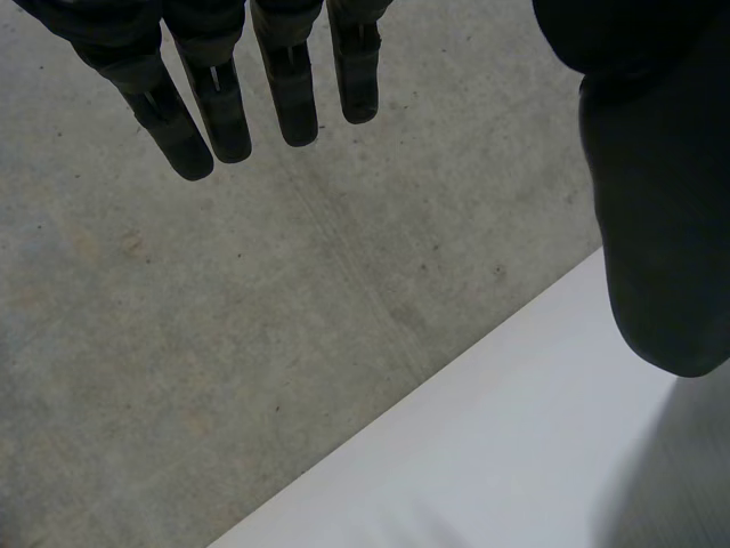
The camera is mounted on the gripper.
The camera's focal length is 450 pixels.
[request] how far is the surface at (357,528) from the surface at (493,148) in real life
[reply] 622 mm
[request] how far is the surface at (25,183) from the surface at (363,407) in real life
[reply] 562 mm
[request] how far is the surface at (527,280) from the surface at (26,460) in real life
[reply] 776 mm
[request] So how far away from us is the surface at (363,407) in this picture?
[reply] 681 mm
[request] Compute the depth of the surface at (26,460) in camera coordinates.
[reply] 567 mm
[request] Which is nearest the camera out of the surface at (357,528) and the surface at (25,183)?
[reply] the surface at (357,528)
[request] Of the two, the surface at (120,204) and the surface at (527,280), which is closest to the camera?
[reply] the surface at (120,204)
